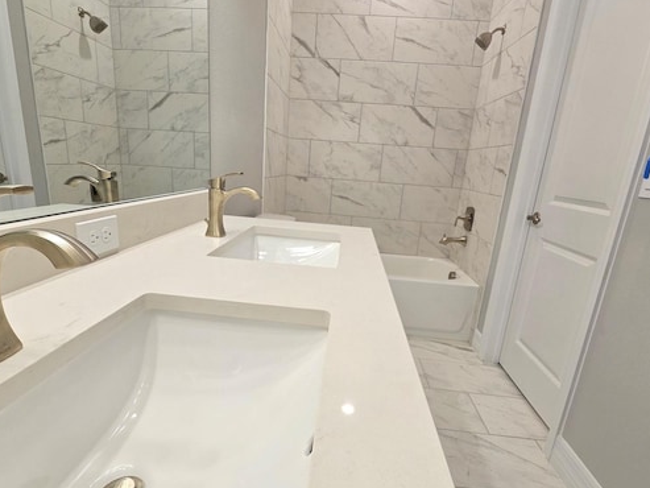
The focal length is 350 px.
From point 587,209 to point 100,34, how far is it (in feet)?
5.70

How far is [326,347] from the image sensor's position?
0.49m

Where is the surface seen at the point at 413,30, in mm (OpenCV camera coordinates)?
(629, -1516, 2580)

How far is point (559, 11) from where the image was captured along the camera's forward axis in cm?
160

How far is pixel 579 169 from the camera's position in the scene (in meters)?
1.48

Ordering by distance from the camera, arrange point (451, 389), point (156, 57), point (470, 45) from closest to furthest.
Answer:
point (156, 57), point (451, 389), point (470, 45)

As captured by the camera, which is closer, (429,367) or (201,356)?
(201,356)

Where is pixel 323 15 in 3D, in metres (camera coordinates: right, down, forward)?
(-0.01, -1.64, 2.60)

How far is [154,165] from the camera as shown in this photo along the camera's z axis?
113cm

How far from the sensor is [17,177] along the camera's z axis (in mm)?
664

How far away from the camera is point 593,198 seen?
1381 millimetres

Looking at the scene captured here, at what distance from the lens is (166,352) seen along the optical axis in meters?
0.59

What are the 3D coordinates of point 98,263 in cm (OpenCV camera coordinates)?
(-48, 4, 74)

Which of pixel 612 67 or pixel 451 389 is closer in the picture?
pixel 612 67

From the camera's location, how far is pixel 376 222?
2.90 meters

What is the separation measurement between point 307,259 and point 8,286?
81 centimetres

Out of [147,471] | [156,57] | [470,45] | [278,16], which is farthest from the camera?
[470,45]

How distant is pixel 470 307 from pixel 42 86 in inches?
89.1

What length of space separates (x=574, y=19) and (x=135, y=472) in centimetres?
219

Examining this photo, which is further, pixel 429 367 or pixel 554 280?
pixel 429 367

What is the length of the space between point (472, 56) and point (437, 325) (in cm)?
192

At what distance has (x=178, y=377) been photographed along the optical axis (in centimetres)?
58

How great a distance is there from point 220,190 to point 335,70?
198 cm
